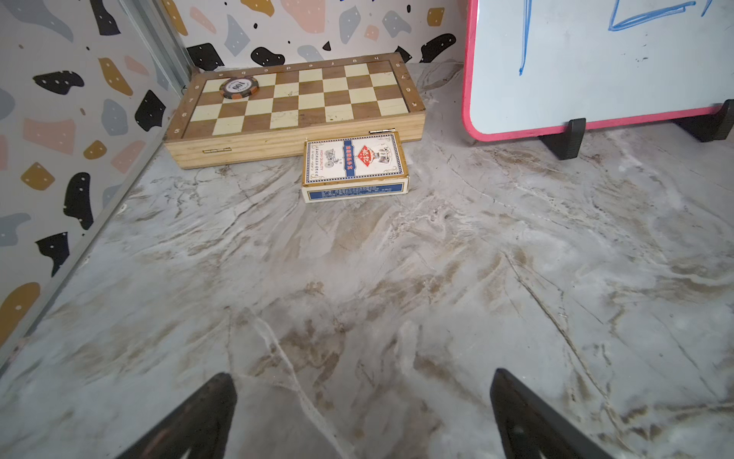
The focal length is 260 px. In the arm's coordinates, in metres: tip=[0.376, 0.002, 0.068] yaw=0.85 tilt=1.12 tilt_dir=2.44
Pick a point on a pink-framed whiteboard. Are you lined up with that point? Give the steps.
Pink-framed whiteboard: pixel (513, 104)
Going straight down, the gripper lands at: (367, 405)
Error right in the image: about 0.126 m
Error up in the image: about 0.196 m
Image right, in the arm's axes = (cos(yaw), sin(yaw)) = (cos(0.85), sin(0.85)) = (0.660, 0.751)
Image up, in the arm's axes = (-sin(yaw), cos(yaw)) = (-0.751, 0.660)
Move = error right * image right + error up * image up = 0.126 * (0.660, 0.751) + 0.196 * (-0.751, 0.660) = (-0.064, 0.224) m
Goal = tip + move = (0.376, 0.002) + (-0.064, 0.224) = (0.312, 0.226) m
Length of the move = sqrt((-0.064)^2 + 0.224^2) = 0.233 m
Lined up (within 0.02 m)? 0.233 >= 0.02, so no
